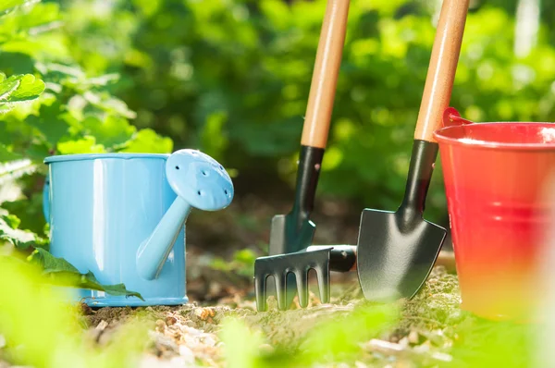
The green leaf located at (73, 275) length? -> 2.9 inches
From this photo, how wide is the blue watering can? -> 4.8 inches
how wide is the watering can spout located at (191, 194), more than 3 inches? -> No
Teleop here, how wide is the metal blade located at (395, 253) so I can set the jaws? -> 2.4 inches
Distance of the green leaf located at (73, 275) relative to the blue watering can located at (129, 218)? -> 2.2 inches
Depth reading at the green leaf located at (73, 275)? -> 23.4 inches
